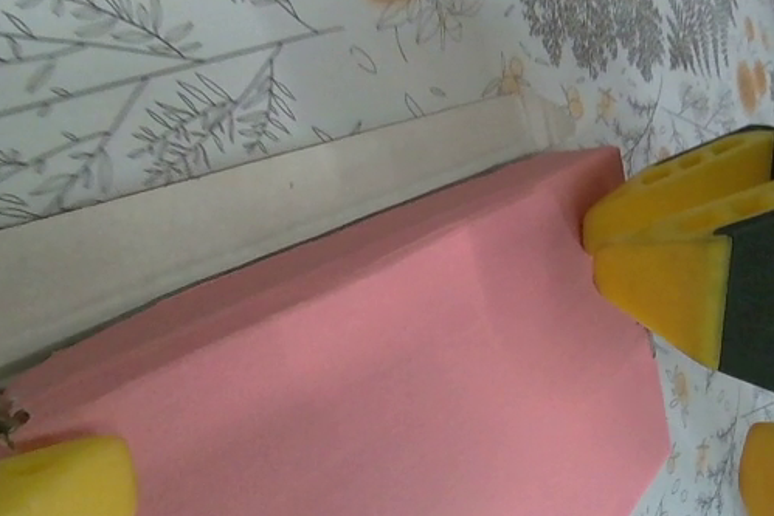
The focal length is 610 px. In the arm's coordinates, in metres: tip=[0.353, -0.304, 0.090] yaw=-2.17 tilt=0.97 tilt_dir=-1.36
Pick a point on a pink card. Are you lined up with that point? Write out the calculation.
Pink card: at (402, 414)
Spot straight below the gripper: (296, 436)
Offset right in the image ≈ 0.029 m
Offset up in the image ≈ 0.002 m
Image right, in the arm's axes = (cos(yaw), sin(yaw)) = (cos(-2.17), sin(-2.17)) = (-0.564, -0.826)
Image up, in the arm's axes = (-sin(yaw), cos(yaw)) = (0.826, -0.564)
Move = offset right × image right + offset up × image up = 0.029 × (-0.564, -0.826) + 0.002 × (0.826, -0.564) = (-0.015, -0.025) m
Goal = tip + move = (0.353, -0.304) + (-0.015, -0.025) = (0.338, -0.329) m
Length of the move = √((-0.015)² + (-0.025)²) = 0.029 m
Lined up (within 0.02 m)? 0.029 ≥ 0.02, so no
